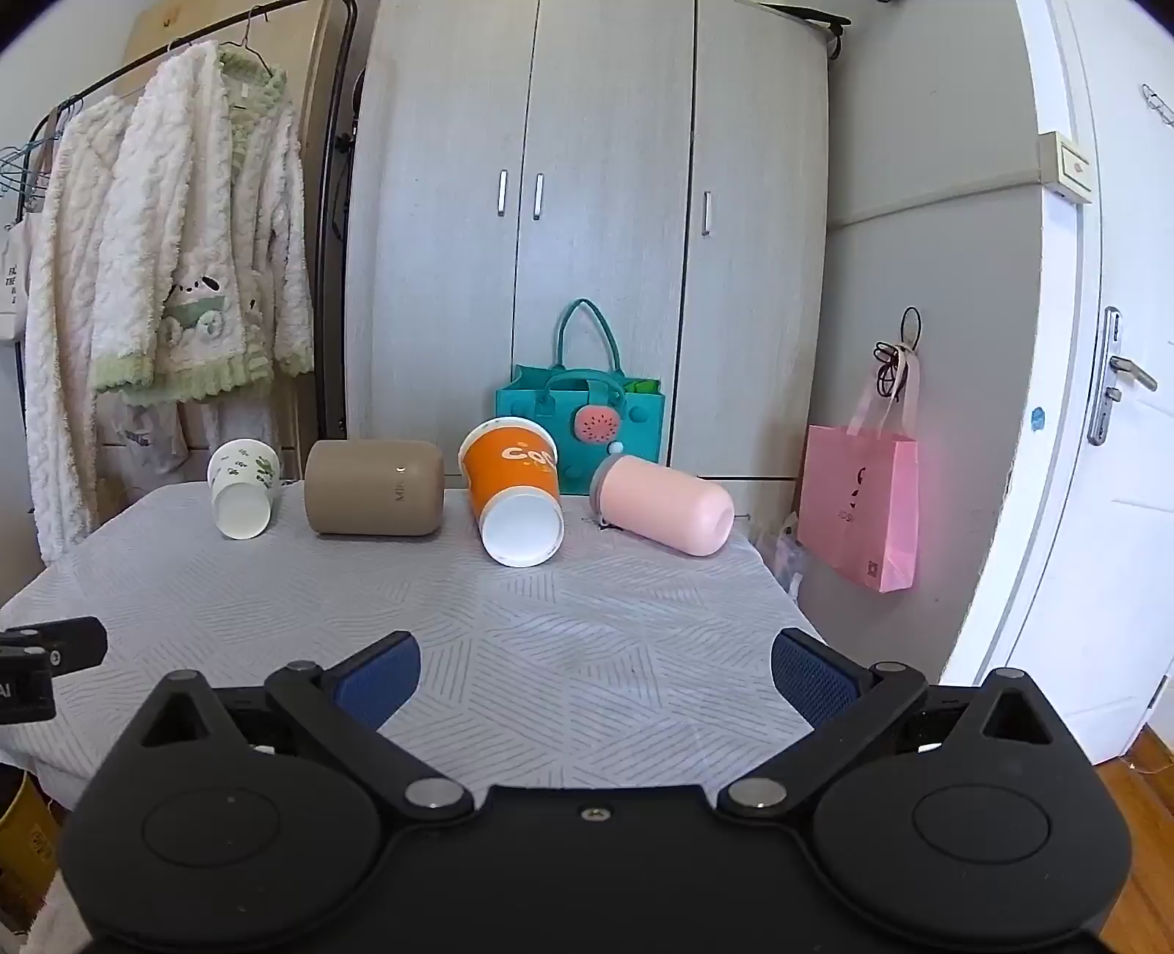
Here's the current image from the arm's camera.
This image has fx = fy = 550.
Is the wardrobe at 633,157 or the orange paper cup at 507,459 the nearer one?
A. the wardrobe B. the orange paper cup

B

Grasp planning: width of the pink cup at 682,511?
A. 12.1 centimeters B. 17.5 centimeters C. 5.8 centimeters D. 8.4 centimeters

C

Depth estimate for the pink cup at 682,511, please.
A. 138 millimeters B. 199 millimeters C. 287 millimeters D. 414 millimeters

D

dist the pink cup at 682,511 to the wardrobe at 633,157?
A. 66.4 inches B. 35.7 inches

B

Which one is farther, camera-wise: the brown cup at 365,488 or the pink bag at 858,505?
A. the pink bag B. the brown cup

A

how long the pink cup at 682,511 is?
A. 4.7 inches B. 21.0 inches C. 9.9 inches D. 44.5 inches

A

